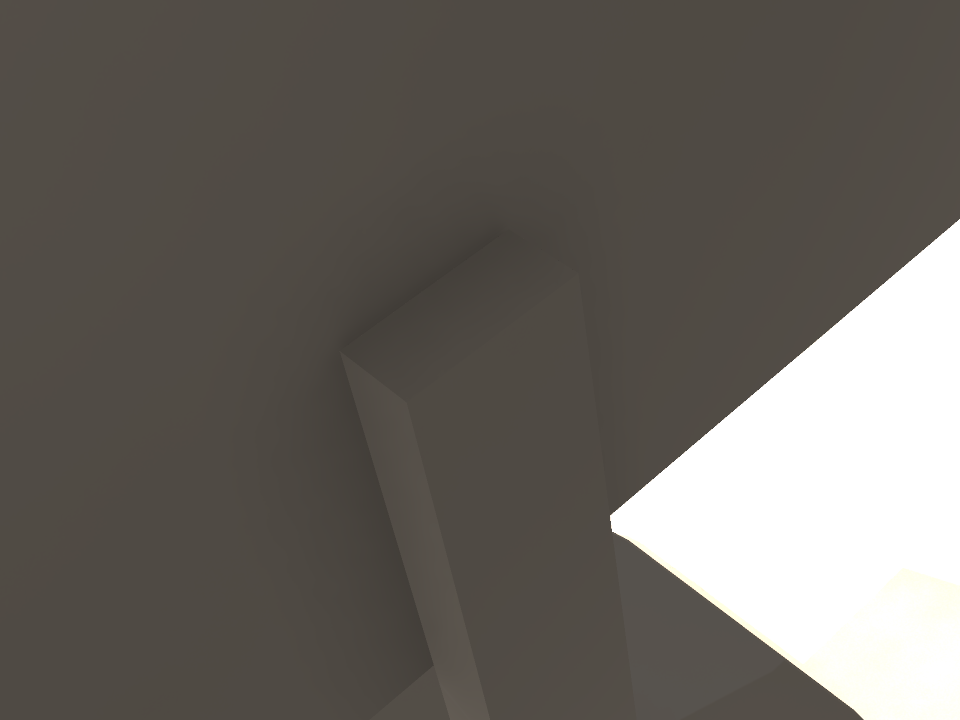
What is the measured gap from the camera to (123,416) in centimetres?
32.8

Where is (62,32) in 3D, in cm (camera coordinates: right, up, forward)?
(-7.4, 5.8, 27.3)

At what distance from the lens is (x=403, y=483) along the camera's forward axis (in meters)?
0.384

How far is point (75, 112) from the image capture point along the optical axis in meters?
0.283

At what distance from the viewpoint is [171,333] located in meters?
0.326

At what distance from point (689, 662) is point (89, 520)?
0.325m

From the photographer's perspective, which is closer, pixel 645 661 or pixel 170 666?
pixel 170 666

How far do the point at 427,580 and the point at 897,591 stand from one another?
27.8 cm

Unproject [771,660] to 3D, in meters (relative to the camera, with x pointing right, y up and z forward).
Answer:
(0.114, -0.117, 0.597)

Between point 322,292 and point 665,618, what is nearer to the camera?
point 322,292

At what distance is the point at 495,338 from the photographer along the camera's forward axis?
36.0 cm

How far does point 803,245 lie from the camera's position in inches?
19.46

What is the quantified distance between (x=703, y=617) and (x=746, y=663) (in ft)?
0.088

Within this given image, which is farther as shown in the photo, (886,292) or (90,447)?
(886,292)

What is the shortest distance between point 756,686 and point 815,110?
24.0 centimetres

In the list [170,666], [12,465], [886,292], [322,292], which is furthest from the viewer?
[886,292]

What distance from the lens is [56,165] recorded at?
11.24 inches

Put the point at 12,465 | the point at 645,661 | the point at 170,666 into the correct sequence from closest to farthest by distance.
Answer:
the point at 12,465 → the point at 170,666 → the point at 645,661

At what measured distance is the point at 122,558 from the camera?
34.9cm

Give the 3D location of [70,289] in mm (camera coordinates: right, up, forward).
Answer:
(-81, 14, 302)

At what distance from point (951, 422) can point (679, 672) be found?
0.588ft

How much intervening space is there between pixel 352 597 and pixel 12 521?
0.394 feet

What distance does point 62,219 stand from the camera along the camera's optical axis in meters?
0.292
